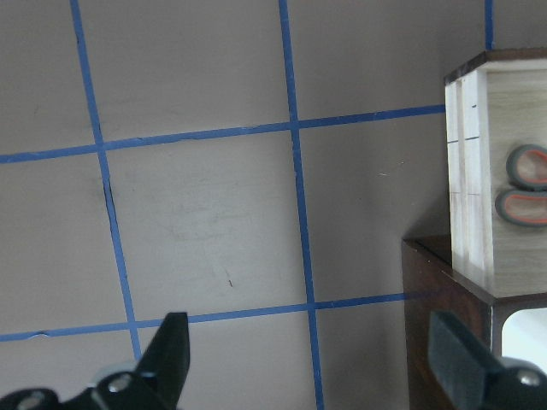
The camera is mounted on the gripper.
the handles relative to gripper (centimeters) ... right by 22.6, up by 5.6 and forward by 22.2
